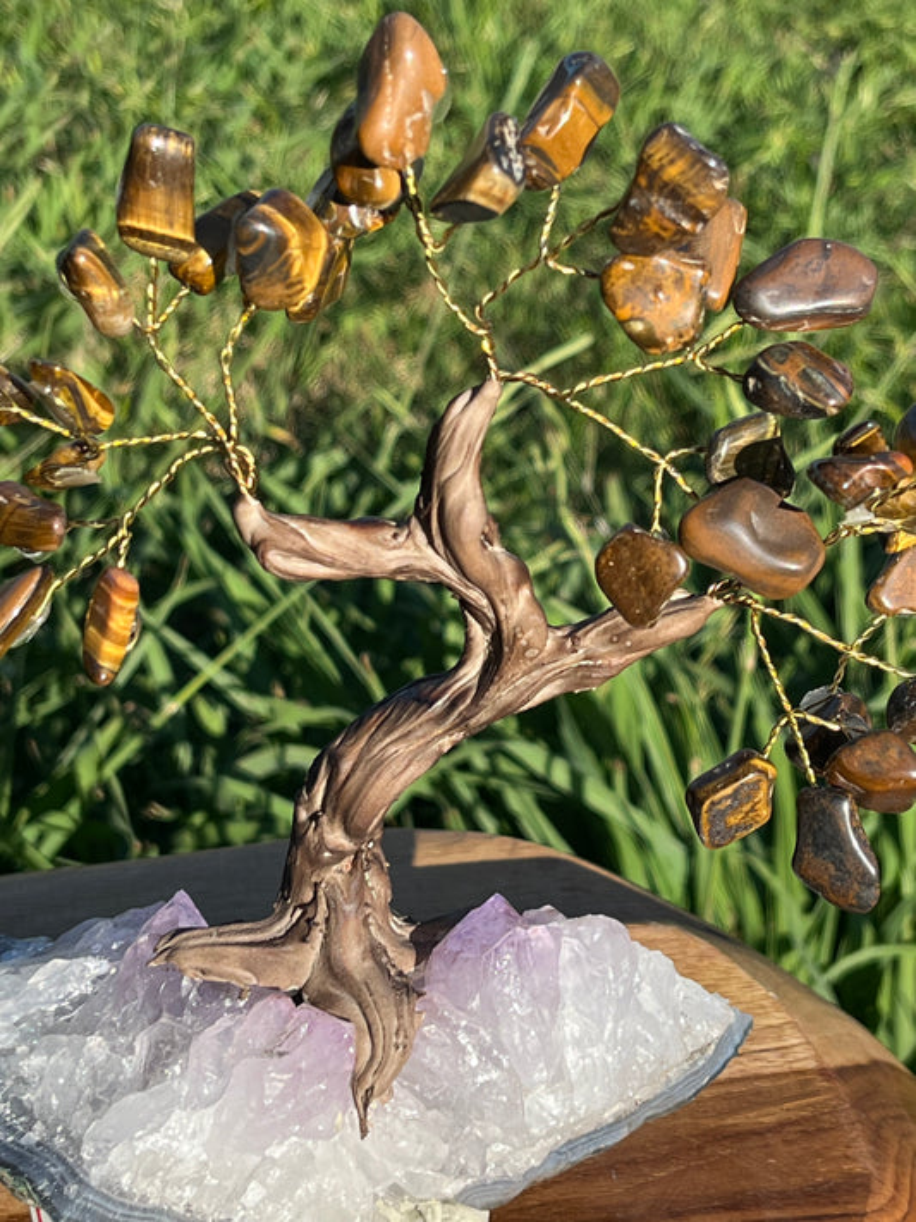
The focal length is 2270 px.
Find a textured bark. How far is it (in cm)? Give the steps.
Pixel: (403, 738)
Edges: (361, 1124), (495, 387)
Apparent span = √((495 - 361)² + (1124 - 387)²) = 749 px
True span ≈ 10.6 cm
Depth = focal length × true span / apparent span = 2270 × 10.6 / 749 = 32.1 cm
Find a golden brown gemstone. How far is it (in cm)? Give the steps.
Pixel: (397, 91)
Edges: (390, 169), (404, 12)
Apparent span = √((404 - 390)² + (169 - 12)²) = 158 px
True span ≈ 1.9 cm
Depth = focal length × true span / apparent span = 2270 × 1.9 / 158 = 27.3 cm
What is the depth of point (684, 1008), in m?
0.348
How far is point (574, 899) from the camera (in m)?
0.402
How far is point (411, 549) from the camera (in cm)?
30.9
